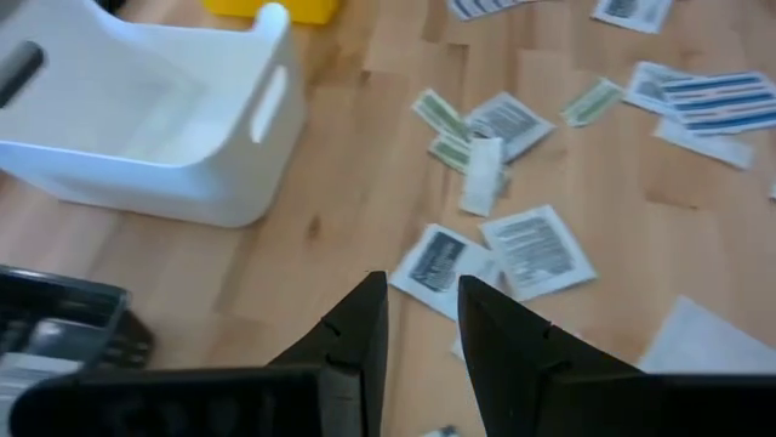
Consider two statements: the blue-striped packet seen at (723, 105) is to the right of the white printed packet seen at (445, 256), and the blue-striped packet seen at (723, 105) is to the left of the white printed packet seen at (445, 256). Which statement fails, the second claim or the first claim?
The second claim

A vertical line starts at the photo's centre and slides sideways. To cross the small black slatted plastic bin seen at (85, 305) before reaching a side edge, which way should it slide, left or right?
Left

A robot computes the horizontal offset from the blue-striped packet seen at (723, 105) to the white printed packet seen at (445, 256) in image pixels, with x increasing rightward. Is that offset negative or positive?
Negative

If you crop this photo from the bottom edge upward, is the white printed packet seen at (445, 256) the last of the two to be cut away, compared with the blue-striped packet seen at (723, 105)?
No

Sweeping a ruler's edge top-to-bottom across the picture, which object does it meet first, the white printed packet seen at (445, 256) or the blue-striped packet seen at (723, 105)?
The blue-striped packet

